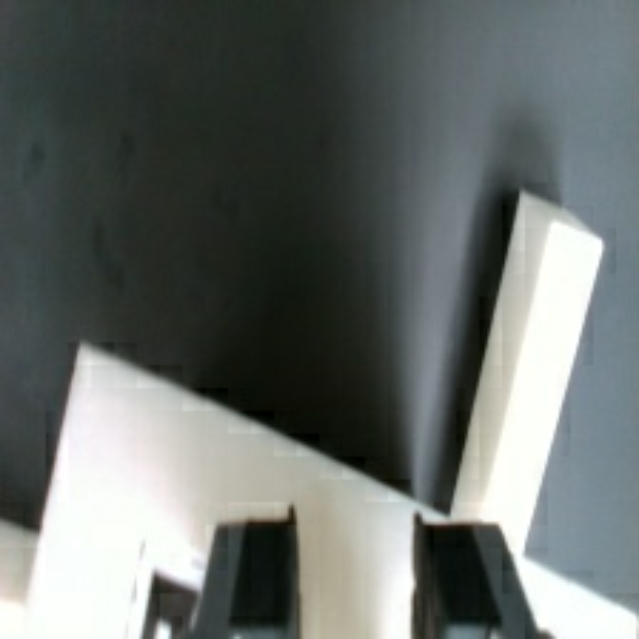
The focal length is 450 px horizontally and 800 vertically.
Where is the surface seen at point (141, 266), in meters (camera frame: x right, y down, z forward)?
(-0.082, -0.012, 0.203)

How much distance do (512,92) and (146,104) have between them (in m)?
0.151

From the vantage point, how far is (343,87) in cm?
18.7

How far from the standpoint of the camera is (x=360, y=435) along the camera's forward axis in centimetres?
22.1

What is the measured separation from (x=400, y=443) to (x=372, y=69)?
10.1cm

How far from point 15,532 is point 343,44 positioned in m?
0.211

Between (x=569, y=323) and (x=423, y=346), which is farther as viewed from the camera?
(x=423, y=346)

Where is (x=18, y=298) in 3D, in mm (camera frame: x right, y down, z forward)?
(-139, -4, 206)

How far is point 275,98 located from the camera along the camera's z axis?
0.188 meters

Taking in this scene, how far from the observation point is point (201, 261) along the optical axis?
0.665 ft

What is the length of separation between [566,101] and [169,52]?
6.44 inches

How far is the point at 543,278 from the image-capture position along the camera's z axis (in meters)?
0.172

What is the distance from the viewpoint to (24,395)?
0.216m

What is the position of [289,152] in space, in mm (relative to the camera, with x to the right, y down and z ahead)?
(-15, -39, 192)

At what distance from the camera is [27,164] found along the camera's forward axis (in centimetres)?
19.3

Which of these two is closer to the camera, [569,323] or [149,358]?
[569,323]

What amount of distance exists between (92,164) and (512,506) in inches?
7.75

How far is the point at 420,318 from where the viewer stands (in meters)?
0.208

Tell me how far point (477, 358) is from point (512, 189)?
4.6cm

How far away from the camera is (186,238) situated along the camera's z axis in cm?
20.0
